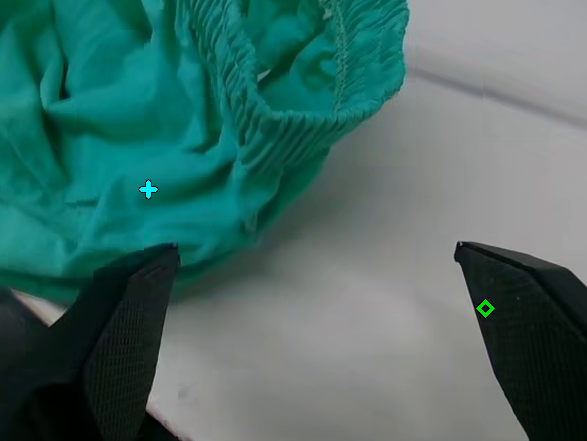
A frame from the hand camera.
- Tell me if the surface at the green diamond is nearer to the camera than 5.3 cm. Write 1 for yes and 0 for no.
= 0
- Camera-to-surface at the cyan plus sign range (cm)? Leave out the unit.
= 13.5
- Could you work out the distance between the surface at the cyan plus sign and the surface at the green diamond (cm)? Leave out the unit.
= 10.3
